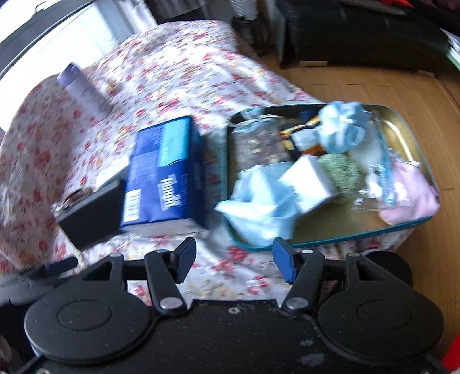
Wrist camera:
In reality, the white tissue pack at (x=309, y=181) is 0.040 meters wide.
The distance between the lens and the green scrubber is 0.227 meters.
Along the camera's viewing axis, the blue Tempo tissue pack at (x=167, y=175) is 0.252 meters out.
